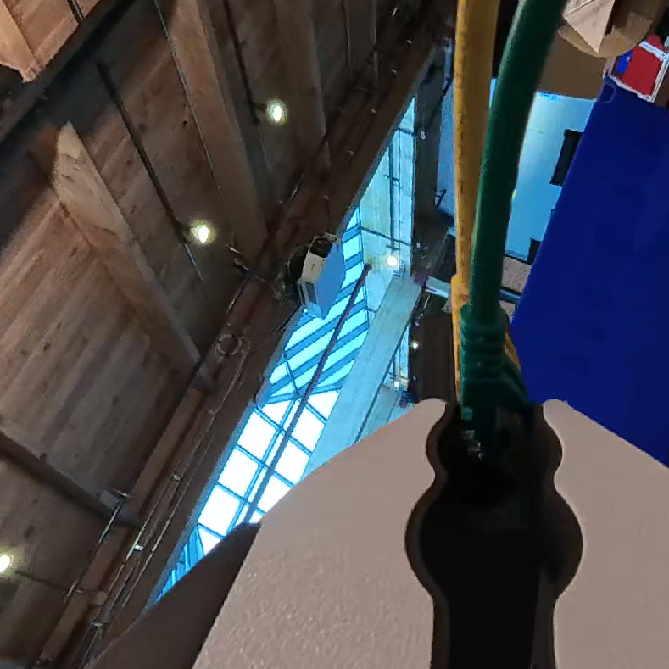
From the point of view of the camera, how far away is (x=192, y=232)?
5344 millimetres

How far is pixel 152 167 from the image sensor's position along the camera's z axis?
16.671 feet

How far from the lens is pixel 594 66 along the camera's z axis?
2.004 meters

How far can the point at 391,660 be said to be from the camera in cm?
7.0

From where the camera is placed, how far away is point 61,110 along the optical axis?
3862 millimetres
